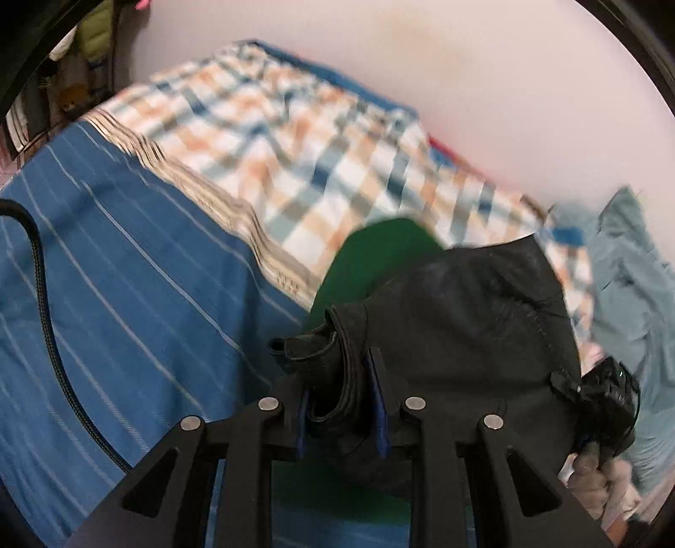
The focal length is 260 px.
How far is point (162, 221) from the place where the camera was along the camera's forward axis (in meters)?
0.244

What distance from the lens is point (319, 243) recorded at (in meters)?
0.316

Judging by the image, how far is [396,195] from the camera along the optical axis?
1.355 ft

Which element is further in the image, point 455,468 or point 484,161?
point 484,161

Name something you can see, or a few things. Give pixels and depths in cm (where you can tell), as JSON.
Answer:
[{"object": "crumpled light blue garment", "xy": [633, 295]}, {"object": "folded green garment", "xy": [371, 261]}, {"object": "checked sheet", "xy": [295, 139], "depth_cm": 38.5}, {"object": "folded black leather jacket", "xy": [464, 337]}, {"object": "blue striped blanket", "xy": [105, 274]}]

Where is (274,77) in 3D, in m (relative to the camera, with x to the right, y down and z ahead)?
(-0.160, -0.491, 0.459)

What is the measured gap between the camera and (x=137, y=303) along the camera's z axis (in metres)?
0.199

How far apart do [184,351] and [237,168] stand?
0.818ft

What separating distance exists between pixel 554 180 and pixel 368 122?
58.4cm

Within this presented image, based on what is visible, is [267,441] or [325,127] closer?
[267,441]

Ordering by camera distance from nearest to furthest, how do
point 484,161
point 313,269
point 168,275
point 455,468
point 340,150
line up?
1. point 455,468
2. point 168,275
3. point 313,269
4. point 340,150
5. point 484,161

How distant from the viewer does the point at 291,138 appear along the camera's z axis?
0.384 metres

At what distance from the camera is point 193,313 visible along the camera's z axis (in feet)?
0.726

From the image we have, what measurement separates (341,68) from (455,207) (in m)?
0.510

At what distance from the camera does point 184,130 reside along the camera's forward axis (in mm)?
309

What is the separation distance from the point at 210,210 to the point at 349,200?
0.195m

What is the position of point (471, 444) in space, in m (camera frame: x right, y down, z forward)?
(0.039, 0.048, 0.061)

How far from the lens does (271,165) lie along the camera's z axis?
1.119 feet
